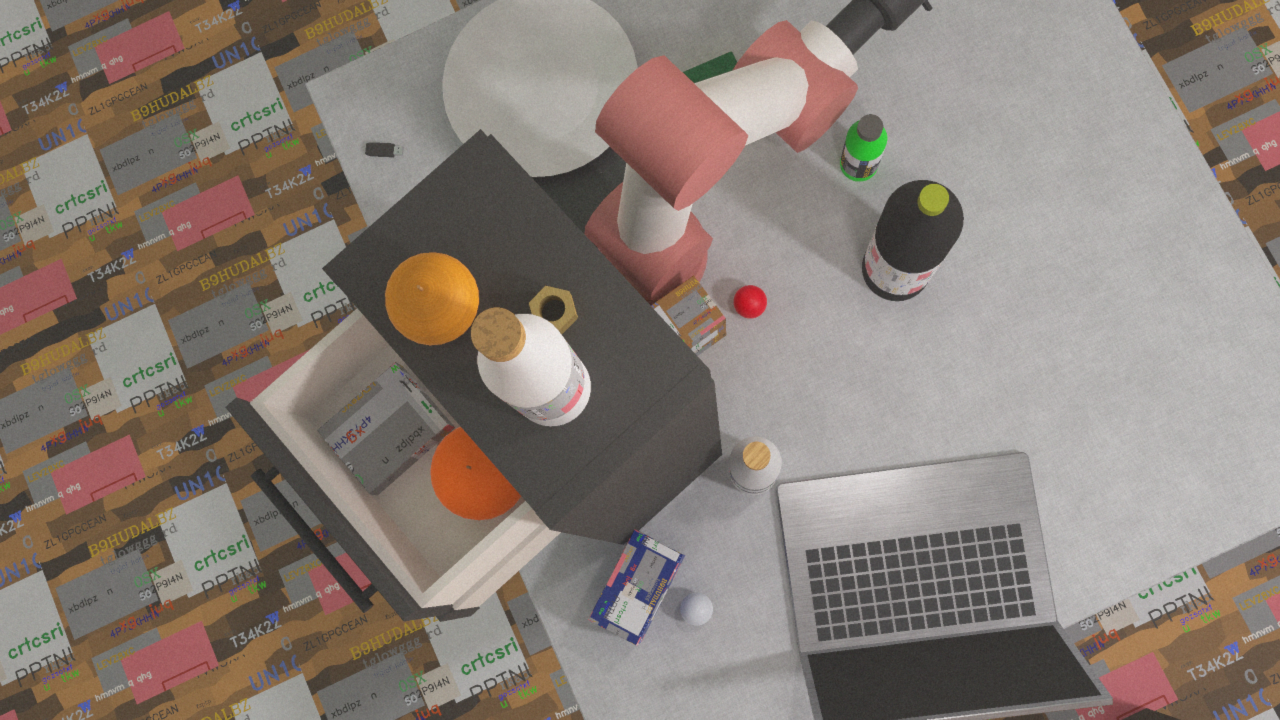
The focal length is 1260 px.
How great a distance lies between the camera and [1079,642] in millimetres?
2141

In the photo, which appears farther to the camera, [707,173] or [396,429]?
[707,173]

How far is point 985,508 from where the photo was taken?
1.546 m

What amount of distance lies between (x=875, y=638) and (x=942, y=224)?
0.519m

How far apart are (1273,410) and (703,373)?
37.03 inches

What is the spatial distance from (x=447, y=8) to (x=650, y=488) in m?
1.455

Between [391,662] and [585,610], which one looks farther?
[391,662]

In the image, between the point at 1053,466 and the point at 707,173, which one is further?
the point at 1053,466

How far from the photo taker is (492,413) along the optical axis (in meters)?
0.969

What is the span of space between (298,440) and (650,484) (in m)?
0.353

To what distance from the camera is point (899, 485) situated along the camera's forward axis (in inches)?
61.33

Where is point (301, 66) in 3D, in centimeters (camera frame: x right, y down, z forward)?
(-65.0, -56.3, 241.7)

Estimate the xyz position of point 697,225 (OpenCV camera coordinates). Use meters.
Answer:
(0.069, -0.162, 1.515)

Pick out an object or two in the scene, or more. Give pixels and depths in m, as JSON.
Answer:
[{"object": "bottle", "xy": [863, 148], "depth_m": 1.528}, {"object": "box", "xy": [692, 315], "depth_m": 1.507}]

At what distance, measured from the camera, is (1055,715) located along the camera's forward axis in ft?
6.971

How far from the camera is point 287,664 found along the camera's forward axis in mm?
2234

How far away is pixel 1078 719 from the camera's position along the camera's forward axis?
2.121 m

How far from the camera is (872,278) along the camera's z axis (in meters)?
1.565
